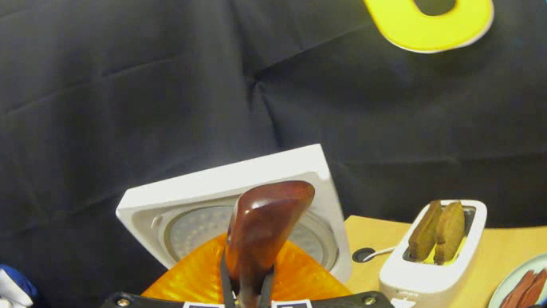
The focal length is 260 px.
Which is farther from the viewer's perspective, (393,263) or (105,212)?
(105,212)

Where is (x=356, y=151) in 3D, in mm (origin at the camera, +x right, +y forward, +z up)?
(213, 637, 4)

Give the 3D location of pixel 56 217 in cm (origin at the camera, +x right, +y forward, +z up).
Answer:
(-73.4, 62.7, -28.6)

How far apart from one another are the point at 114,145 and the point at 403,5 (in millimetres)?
934

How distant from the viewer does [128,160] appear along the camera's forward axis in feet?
2.518

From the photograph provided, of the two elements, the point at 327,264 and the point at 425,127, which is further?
the point at 425,127

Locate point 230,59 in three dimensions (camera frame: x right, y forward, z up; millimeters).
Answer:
(-143, 824, 370)

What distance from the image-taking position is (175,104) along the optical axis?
0.801m

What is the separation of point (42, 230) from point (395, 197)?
3.675ft

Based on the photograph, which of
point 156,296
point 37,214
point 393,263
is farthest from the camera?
point 37,214

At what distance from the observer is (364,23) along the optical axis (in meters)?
0.495

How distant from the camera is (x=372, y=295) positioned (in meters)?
0.075

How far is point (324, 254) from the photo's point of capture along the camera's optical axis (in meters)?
0.248

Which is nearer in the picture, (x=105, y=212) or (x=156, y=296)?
(x=156, y=296)

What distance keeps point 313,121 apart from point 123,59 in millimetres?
680

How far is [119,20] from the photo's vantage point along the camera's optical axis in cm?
68.2

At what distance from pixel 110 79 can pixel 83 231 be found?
0.629 m

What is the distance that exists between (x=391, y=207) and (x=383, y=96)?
12.07 inches

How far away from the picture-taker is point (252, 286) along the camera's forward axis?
0.100 m

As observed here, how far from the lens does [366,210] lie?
64.8 centimetres

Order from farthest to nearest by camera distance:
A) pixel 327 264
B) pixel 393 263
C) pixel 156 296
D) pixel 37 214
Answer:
1. pixel 37 214
2. pixel 393 263
3. pixel 327 264
4. pixel 156 296

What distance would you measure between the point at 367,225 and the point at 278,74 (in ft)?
1.886

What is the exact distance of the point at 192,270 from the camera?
0.099 m
